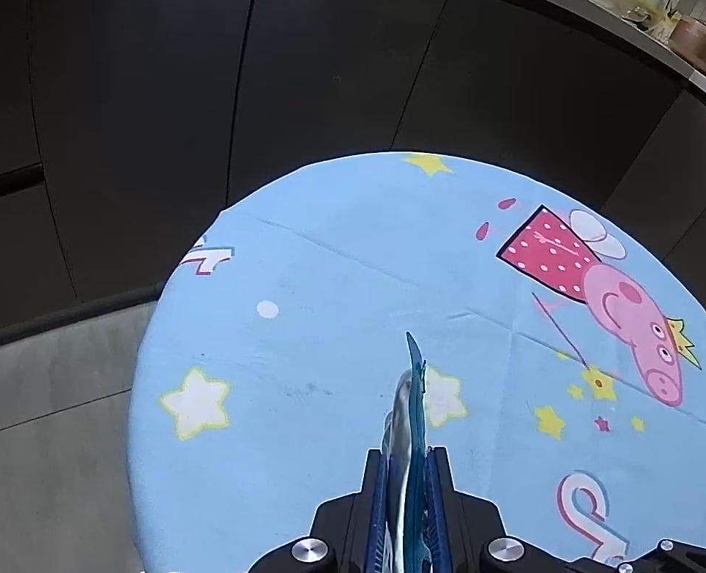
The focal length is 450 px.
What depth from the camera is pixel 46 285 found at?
74.5cm

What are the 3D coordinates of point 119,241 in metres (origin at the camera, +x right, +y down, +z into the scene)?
(-0.447, -0.101, 0.778)

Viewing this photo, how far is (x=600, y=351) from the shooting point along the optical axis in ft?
1.02

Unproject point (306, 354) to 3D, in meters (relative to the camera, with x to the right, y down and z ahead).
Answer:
(-0.027, 0.038, 0.253)

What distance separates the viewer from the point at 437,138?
37.64 inches

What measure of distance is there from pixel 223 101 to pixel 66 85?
0.870 feet

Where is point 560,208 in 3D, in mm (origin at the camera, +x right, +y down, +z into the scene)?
(221, -92, 450)

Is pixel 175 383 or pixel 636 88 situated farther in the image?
pixel 636 88

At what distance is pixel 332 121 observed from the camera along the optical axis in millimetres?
811

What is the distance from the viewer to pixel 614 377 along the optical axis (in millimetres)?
296

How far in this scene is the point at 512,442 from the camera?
0.790 feet

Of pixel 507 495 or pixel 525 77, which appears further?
pixel 525 77

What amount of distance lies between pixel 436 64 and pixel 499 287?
0.64 m

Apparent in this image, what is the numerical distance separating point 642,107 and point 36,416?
177.6 centimetres

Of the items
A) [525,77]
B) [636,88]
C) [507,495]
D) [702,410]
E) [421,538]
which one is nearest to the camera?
[421,538]

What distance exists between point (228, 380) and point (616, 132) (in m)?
1.40

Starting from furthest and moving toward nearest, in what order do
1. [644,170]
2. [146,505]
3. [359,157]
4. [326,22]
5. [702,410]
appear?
[644,170] → [326,22] → [359,157] → [702,410] → [146,505]

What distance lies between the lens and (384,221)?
35.6 centimetres

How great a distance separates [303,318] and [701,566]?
26.0cm

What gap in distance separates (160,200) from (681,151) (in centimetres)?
152.4

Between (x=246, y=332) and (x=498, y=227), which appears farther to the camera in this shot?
(x=498, y=227)

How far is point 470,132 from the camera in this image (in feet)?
3.20

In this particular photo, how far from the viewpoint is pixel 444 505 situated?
8.9 cm
